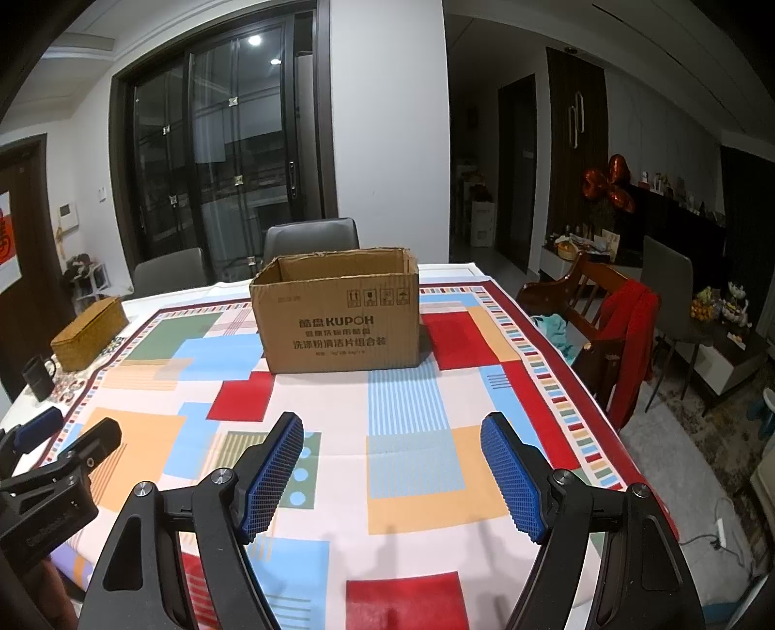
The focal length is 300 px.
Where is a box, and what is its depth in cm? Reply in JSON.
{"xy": [329, 311], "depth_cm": 39.1}
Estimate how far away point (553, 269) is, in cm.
220.6
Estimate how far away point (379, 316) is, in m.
0.399
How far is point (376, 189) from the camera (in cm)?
140.6
